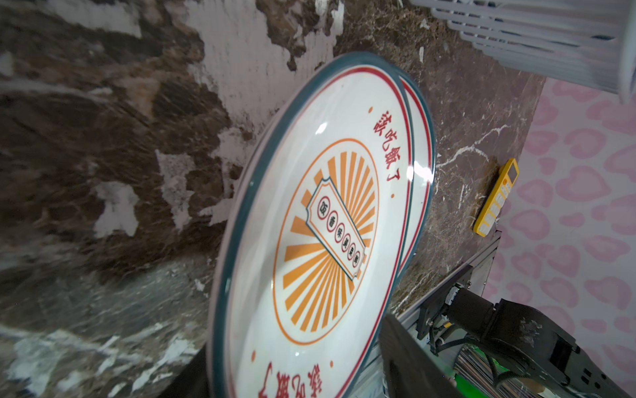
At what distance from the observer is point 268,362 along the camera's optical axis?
0.105 metres

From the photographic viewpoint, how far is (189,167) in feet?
0.345

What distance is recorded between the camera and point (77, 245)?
8.7cm

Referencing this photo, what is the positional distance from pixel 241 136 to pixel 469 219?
1.419 ft

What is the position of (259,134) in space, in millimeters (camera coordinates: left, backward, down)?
(33, -123, -33)

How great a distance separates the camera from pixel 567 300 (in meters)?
0.555

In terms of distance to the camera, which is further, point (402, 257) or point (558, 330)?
point (558, 330)

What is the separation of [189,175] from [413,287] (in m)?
0.330

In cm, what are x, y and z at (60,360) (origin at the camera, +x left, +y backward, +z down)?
(11.3, -9.3, 6.6)

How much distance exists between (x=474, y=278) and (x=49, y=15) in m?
0.719

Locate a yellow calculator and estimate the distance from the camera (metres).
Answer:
(496, 197), 0.427 metres

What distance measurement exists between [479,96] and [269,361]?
351 millimetres

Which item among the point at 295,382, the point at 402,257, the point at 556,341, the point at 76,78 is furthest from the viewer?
the point at 556,341

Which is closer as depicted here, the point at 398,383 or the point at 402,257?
the point at 398,383

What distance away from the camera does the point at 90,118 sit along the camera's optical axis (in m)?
0.080

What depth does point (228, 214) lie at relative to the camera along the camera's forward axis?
4.87 inches

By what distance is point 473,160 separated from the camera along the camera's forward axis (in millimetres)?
340

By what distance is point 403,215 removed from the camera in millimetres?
210
